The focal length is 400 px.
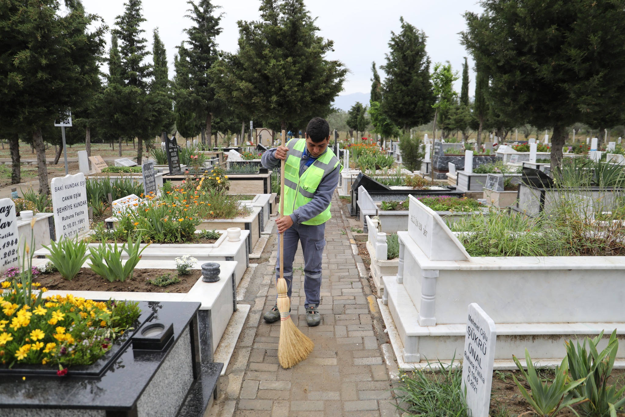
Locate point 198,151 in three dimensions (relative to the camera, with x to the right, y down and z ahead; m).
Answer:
(-4.07, -2.03, 14.41)

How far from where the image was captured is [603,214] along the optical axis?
4.16m

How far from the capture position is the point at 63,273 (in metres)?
3.83

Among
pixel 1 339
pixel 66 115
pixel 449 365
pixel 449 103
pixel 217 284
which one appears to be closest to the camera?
pixel 1 339

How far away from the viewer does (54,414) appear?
2.00 metres

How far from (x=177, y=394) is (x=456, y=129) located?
44774mm

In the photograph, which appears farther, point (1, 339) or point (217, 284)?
point (217, 284)

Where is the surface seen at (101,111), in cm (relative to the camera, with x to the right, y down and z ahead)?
(-973, -444, 1855)

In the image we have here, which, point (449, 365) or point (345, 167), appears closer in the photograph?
point (449, 365)

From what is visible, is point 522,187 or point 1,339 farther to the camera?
point 522,187

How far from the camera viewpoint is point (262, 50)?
14.7m

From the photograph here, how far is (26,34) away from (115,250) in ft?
24.3

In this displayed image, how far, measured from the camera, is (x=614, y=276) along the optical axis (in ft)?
11.2

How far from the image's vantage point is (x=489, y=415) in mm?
2756

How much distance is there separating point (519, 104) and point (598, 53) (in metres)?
1.56

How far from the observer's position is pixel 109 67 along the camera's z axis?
1898 cm

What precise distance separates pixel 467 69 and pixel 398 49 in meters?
14.2

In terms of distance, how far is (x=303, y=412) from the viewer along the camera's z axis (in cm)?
302

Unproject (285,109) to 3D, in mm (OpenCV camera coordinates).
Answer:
(-1022, -3742, 15242)

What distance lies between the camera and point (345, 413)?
302cm

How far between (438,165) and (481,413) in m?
16.3

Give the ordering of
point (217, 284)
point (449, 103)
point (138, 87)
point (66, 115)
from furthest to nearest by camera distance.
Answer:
point (138, 87) → point (449, 103) → point (66, 115) → point (217, 284)

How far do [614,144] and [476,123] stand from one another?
1349 cm
